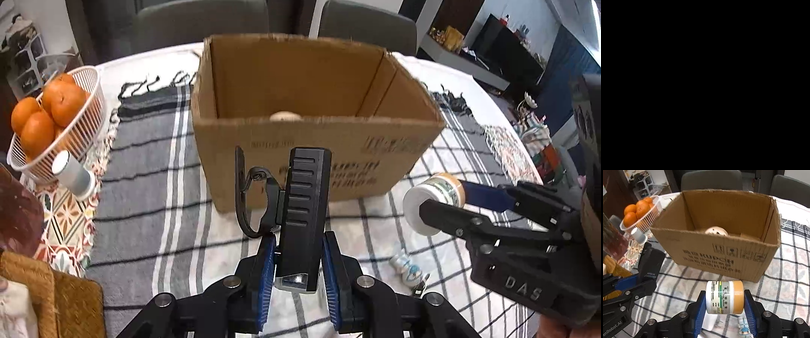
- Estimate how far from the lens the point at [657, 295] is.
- 28.3 cm
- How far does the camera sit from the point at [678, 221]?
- 28.4 cm
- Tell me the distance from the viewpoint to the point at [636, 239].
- 38.7 cm
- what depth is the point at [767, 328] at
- 5.5 cm
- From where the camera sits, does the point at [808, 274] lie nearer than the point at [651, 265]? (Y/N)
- N
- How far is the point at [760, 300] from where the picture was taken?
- 21.9 cm
